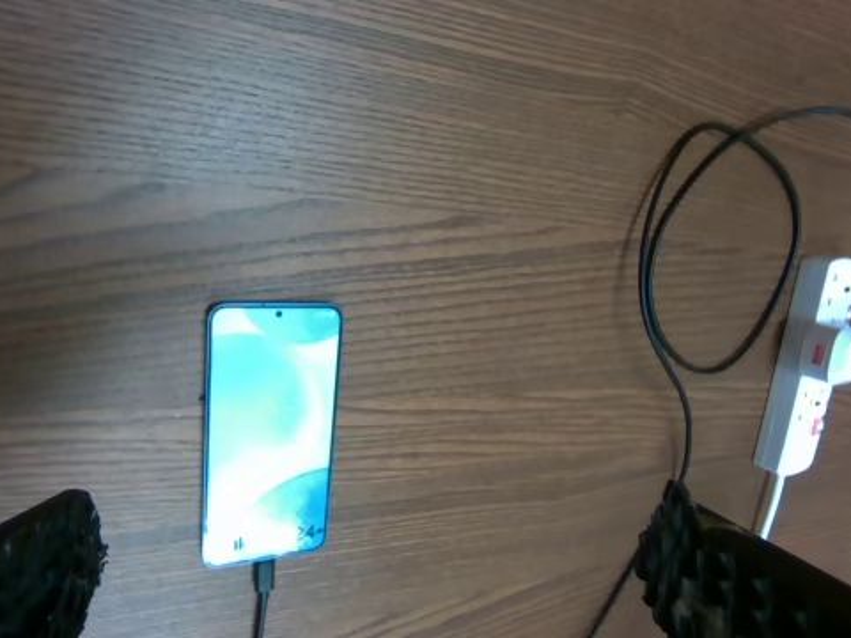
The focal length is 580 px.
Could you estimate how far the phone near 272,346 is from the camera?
31.9 centimetres, roughly.
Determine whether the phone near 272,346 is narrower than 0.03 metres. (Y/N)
N
